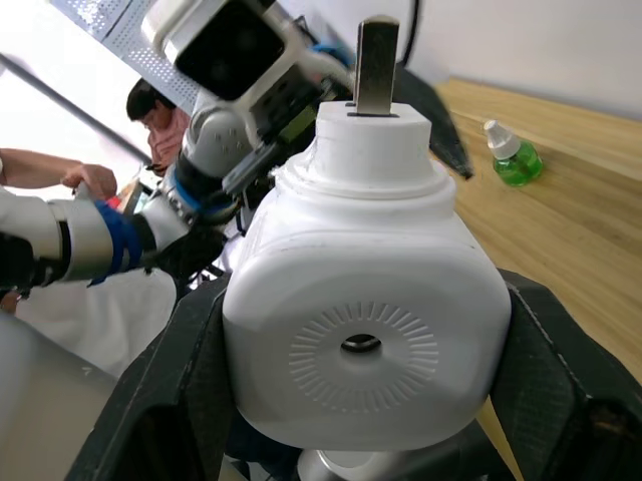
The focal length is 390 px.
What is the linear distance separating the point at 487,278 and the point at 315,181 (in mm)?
36

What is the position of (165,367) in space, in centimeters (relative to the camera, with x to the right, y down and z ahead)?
(-2.5, 2.1, 6.2)

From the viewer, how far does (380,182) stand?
73 millimetres

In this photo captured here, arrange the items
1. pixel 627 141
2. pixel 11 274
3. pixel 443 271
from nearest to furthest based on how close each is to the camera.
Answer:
pixel 443 271 < pixel 11 274 < pixel 627 141

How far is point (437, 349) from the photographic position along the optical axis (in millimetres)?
77

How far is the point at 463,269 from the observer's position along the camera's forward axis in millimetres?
70

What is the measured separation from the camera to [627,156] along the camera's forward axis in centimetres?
37.1

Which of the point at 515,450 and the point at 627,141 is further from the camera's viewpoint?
the point at 627,141

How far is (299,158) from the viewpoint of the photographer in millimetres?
89

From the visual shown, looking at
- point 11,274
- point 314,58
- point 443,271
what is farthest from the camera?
point 11,274

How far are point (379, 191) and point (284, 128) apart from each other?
129mm

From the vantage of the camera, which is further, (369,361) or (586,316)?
(586,316)

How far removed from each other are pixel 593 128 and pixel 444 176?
0.443 metres

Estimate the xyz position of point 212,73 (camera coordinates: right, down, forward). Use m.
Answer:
(-0.047, -0.069, 0.165)

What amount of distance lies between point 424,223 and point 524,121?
20.09 inches

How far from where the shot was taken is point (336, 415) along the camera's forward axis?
85mm

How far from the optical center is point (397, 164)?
0.236 feet

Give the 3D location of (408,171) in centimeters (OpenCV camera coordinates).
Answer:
(1.6, -1.2, 7.3)

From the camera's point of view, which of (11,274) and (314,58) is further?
(11,274)

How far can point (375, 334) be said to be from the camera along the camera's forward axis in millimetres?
77

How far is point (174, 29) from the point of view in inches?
6.21

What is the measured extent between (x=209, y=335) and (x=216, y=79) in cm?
13.0
